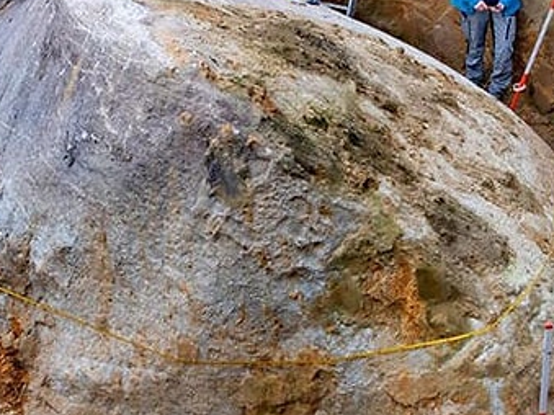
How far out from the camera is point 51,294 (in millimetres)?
4050

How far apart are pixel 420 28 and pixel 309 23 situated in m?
2.53

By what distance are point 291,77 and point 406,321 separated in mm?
1249

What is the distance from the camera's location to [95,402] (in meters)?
3.88

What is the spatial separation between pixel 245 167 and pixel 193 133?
0.92 feet

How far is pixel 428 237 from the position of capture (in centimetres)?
393

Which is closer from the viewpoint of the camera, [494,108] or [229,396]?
[229,396]

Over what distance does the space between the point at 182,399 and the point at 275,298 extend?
2.03ft

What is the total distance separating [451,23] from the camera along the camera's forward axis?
22.9 feet

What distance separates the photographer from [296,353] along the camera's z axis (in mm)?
3745

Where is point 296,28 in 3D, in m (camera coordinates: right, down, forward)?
(0.10, -0.95, 4.62)

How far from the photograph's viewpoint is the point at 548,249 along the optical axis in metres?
4.34

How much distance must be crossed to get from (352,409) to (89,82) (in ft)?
6.31

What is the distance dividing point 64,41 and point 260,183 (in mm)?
1321

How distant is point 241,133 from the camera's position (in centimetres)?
373

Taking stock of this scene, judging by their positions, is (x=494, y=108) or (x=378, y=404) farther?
(x=494, y=108)

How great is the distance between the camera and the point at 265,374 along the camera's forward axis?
3744mm

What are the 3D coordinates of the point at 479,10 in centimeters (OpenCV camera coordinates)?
(146, -142, 636)

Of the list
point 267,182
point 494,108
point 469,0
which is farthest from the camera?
point 469,0

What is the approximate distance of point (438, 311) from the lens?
3.86 meters

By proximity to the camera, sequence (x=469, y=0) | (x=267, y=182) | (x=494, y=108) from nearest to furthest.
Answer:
(x=267, y=182), (x=494, y=108), (x=469, y=0)

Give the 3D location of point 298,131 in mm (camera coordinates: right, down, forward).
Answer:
(93, -337, 3848)
